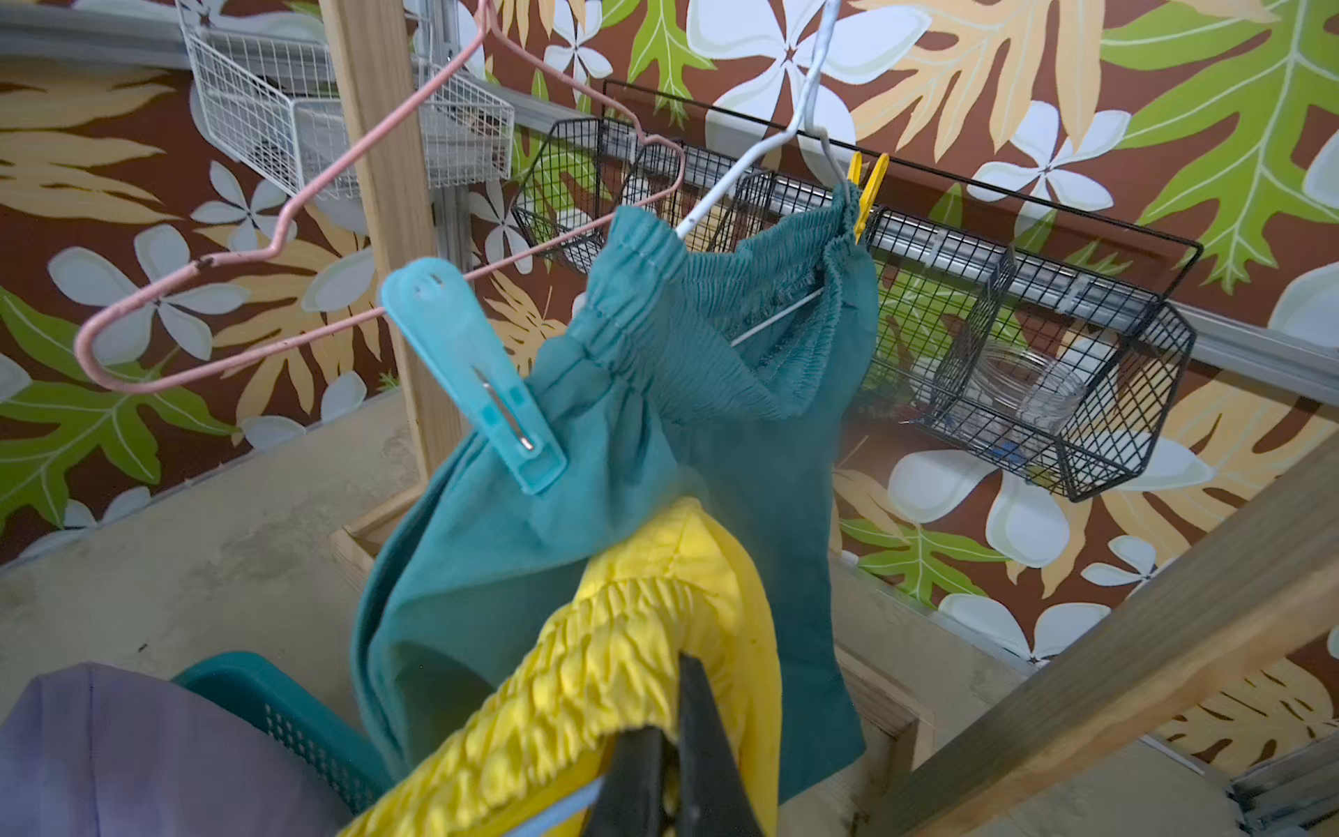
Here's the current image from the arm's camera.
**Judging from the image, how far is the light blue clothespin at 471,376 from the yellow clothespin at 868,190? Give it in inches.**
About 12.1 inches apart.

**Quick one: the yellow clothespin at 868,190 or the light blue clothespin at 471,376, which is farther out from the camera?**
Probably the yellow clothespin.

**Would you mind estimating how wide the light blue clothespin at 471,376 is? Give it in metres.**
Probably around 0.015 metres.

